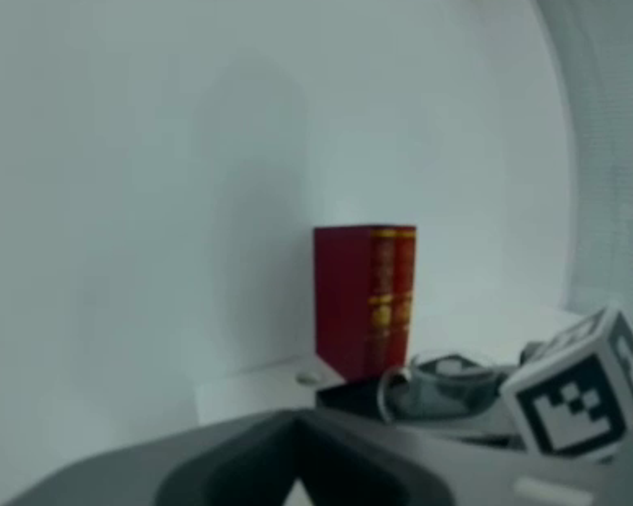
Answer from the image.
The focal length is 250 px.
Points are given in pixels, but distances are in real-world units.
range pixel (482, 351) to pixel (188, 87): 769 mm.
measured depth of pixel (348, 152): 503 mm.
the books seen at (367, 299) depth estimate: 339 mm.
